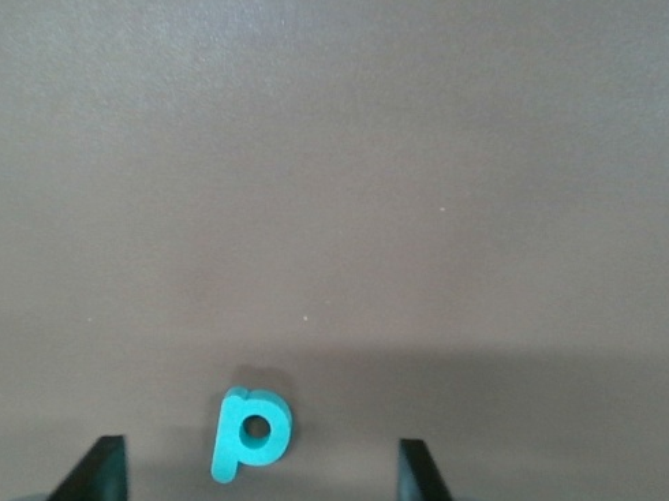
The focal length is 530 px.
[request] Depth to the surface at <200, 288>, please. Use centimetres. Round it. Answer in a sentence.
[reply] The image puts the surface at <200, 288> at a depth of 18 cm.
[request] How much distance separates the camera from the surface at <344, 251>? Use centimetres. Round it. Answer in a sentence.
[reply] The surface at <344, 251> is at a depth of 18 cm.
[request] Compute the depth of the surface at <134, 369> in camera coordinates. Use centimetres. Round it. Answer in a sentence.
[reply] Seen from the camera, the surface at <134, 369> lies at a depth of 18 cm.
[request] I want to know how far the surface at <200, 288> is from the surface at <201, 135>. Use centimetres. Round it. Answer in a sentence.
[reply] The actual distance between the surface at <200, 288> and the surface at <201, 135> is close to 5 cm.
[request] Depth of the surface at <201, 135> from the viewer? Use centimetres. Round it. Answer in a sentence.
[reply] From the lens, the surface at <201, 135> is about 17 cm away.
[request] Let me know the depth of the surface at <645, 406>. Use centimetres. Round it. Answer in a sentence.
[reply] The range from the camera to the surface at <645, 406> is 19 cm.
[request] What is the distance between the camera and the surface at <598, 275>? Use centimetres. Round it. Answer in a sentence.
[reply] The image puts the surface at <598, 275> at a depth of 18 cm.
